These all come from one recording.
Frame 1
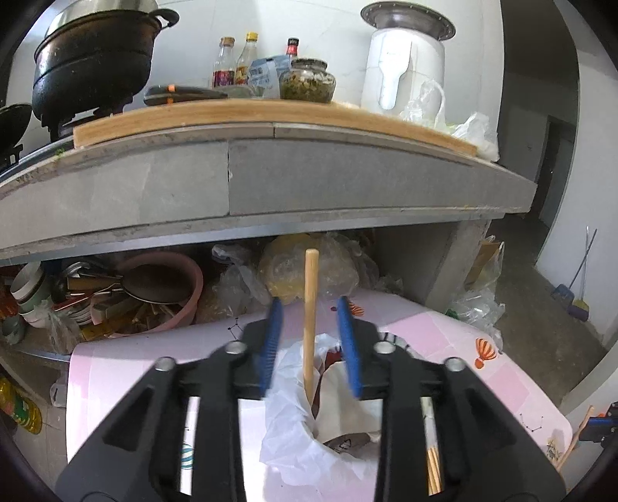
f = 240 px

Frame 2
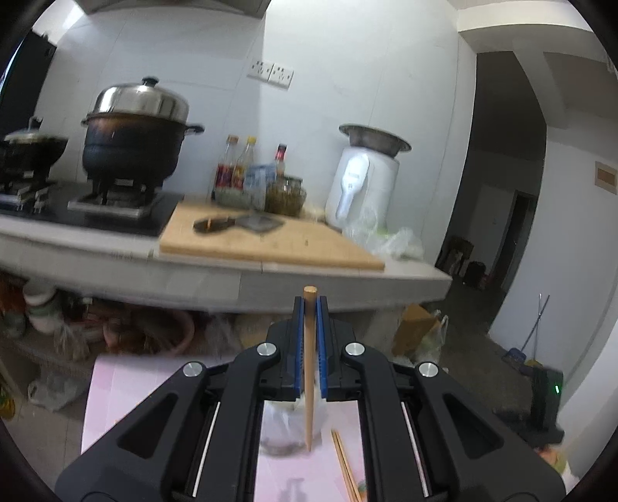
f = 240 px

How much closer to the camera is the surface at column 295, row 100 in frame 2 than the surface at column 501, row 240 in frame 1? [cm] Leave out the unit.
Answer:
125.3
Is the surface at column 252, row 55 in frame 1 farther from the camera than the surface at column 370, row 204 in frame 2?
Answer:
No
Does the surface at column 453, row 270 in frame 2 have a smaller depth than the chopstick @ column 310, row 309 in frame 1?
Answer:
No
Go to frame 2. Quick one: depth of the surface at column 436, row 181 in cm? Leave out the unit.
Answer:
125.6
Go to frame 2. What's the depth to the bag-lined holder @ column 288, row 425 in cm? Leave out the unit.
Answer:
25.9
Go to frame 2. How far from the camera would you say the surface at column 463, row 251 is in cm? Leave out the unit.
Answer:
397.2
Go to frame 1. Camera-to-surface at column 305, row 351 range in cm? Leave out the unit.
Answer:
13.2
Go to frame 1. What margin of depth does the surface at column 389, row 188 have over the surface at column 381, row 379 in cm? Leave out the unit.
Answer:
13.8
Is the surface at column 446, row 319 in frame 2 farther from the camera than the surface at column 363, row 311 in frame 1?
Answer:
Yes
